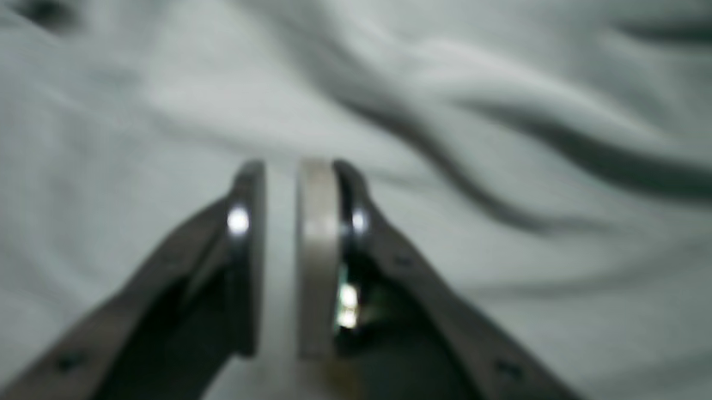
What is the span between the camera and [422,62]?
0.17m

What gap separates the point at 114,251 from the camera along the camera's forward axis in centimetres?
18.0

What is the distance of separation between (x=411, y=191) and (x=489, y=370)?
11.1 cm

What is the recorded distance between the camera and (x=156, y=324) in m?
0.07

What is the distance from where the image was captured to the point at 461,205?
0.566 feet

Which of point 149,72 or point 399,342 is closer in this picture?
point 399,342

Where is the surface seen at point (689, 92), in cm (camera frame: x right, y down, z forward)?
(10.6, -3.4, 16.7)

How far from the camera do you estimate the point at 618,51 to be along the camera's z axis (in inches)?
6.65

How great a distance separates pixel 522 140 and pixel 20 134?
0.20 metres

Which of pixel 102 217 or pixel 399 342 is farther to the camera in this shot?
pixel 102 217

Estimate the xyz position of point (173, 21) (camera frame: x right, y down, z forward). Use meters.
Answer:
(-0.073, -0.071, 0.179)

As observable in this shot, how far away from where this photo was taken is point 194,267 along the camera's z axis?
0.257 ft

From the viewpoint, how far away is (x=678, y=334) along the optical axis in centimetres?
16.7

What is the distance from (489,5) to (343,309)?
4.80 inches

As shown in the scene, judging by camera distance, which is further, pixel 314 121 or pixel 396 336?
pixel 314 121

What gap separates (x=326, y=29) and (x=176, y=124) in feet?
0.22

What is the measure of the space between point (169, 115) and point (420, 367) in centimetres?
14.5

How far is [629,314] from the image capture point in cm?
17.0

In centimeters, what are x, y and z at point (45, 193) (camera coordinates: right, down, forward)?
(-13.0, -0.3, 17.9)

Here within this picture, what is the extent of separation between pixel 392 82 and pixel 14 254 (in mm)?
171

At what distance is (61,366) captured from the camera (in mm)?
56
